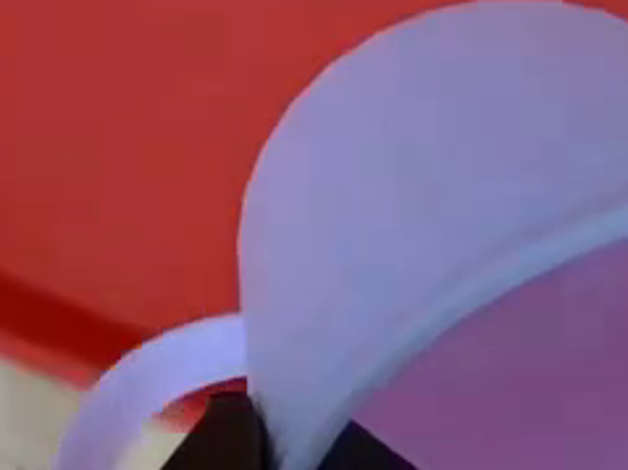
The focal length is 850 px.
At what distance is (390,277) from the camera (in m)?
0.091

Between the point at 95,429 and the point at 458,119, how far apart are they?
73mm

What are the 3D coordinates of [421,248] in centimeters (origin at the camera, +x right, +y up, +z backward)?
(1.0, -0.1, -9.1)

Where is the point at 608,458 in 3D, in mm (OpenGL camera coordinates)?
(50, -39, -156)

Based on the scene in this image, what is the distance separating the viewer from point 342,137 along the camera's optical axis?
12.1cm

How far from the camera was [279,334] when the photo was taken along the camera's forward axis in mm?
102

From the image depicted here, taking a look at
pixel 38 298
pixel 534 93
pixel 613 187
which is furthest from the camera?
pixel 38 298

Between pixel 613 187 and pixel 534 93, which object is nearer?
pixel 613 187

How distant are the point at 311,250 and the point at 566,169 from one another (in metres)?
0.030

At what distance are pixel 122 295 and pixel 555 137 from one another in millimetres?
211

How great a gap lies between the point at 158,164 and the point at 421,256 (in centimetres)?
20.7

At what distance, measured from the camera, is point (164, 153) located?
286 mm

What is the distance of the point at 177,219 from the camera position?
28.6cm

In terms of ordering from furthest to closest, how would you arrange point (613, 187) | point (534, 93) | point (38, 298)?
point (38, 298) > point (534, 93) > point (613, 187)

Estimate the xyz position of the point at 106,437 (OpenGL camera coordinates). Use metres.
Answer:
(-0.034, -0.033, -0.133)

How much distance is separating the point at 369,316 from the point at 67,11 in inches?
9.14

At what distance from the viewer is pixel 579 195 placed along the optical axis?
86 millimetres

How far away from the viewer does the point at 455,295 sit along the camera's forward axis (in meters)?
0.082

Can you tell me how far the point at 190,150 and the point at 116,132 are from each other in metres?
0.026

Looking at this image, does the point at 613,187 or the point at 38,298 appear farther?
the point at 38,298

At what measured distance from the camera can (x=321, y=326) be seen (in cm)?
9.3

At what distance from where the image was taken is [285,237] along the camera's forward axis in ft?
0.381
